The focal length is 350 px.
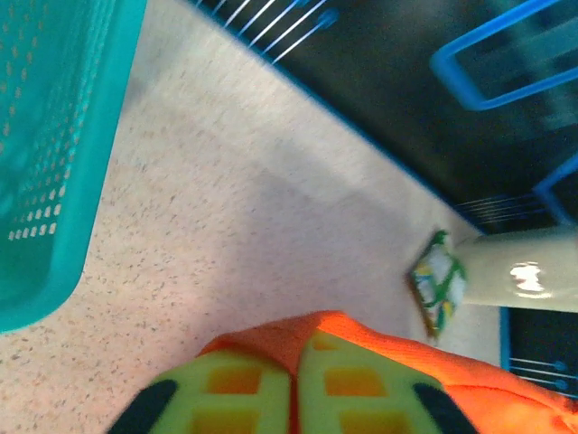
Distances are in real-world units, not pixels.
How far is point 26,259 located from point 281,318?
0.840ft

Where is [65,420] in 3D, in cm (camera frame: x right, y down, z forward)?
(-16.1, 14.7, 25.1)

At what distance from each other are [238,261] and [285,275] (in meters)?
0.07

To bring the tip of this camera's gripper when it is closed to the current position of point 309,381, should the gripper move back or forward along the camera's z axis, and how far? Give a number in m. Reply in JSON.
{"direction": "back", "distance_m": 0.030}

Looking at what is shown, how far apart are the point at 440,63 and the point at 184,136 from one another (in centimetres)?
30.7

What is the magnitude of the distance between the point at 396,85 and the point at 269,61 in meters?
0.17

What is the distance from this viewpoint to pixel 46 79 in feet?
0.88

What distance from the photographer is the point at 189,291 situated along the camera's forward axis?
1.068 feet

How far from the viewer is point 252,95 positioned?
1.341 ft

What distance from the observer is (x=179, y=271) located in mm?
322

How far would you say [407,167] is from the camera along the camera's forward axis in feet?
2.04

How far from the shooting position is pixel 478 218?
0.77 meters

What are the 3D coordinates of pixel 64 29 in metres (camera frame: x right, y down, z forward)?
(-0.179, -0.149, 0.277)

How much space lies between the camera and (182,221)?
1.087ft

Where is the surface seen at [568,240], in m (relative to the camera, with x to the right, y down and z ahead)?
(0.441, 0.038, 0.548)

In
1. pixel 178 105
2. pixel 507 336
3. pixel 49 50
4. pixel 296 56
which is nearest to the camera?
pixel 49 50

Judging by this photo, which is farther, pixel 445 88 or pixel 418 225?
pixel 418 225

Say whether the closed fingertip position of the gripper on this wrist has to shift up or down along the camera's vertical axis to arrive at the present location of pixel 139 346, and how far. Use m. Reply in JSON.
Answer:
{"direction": "down", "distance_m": 0.074}

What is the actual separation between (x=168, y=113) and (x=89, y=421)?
26.6 centimetres

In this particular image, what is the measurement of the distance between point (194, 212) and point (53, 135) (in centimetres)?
13.8

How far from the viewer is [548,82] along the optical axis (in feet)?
1.35

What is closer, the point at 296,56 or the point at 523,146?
the point at 296,56

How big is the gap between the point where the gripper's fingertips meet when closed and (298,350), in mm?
19

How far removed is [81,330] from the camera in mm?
265

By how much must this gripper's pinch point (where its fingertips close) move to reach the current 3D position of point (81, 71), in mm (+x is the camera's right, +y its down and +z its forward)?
(-136, -128, 132)

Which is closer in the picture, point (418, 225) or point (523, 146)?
point (523, 146)

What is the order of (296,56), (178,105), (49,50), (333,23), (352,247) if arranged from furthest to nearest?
(352,247) > (296,56) > (333,23) > (178,105) > (49,50)
